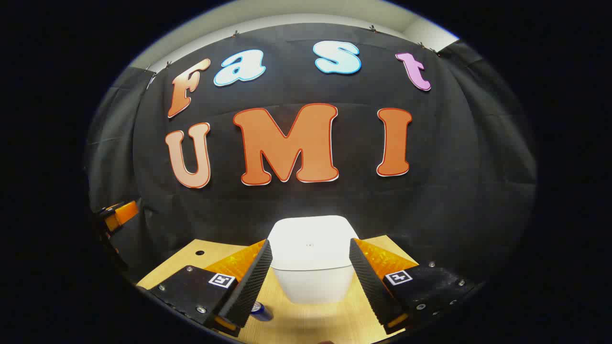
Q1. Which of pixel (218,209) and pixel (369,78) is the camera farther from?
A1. Pixel (218,209)

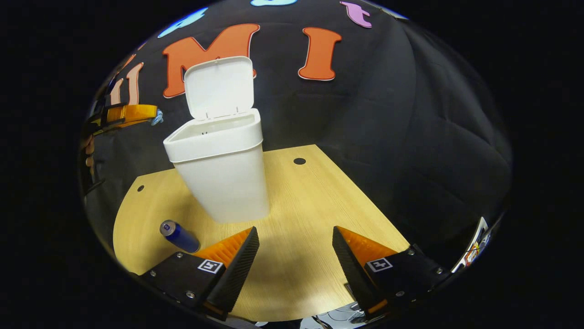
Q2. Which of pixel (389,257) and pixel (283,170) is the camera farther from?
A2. Pixel (283,170)

